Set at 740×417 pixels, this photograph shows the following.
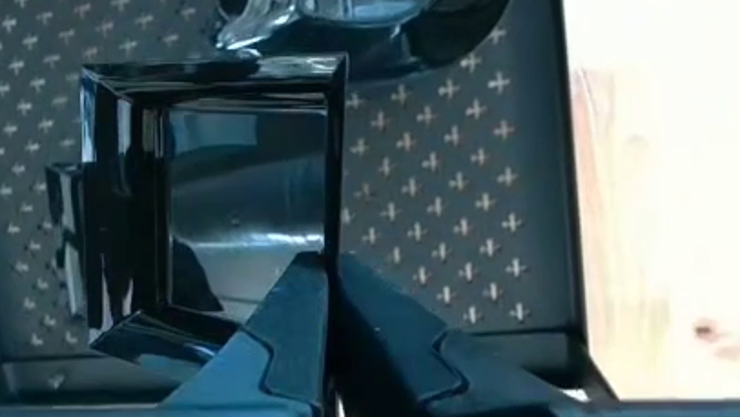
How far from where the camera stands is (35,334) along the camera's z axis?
232 millimetres

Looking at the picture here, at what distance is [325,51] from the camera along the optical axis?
0.181 metres

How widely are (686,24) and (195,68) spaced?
16.0cm

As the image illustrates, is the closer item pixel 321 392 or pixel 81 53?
pixel 321 392

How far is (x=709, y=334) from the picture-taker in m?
0.215

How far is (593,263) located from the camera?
0.213m

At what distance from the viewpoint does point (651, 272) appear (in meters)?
0.212

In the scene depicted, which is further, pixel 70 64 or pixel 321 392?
pixel 70 64

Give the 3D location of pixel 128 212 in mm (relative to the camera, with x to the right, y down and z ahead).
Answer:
(-53, 1, 124)

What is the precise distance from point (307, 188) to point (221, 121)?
0.077 feet

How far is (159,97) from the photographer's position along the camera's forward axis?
0.119 m

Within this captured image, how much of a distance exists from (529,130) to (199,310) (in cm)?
12.7

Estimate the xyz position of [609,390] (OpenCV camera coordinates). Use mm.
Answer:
(81, 62, 219)

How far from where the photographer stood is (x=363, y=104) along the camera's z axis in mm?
206

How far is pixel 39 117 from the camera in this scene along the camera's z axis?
0.700ft

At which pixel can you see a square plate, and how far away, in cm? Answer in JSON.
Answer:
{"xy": [214, 206], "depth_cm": 12.8}

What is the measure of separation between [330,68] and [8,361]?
21.8 centimetres

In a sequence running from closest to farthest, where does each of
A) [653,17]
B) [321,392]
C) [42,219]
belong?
[321,392] → [653,17] → [42,219]
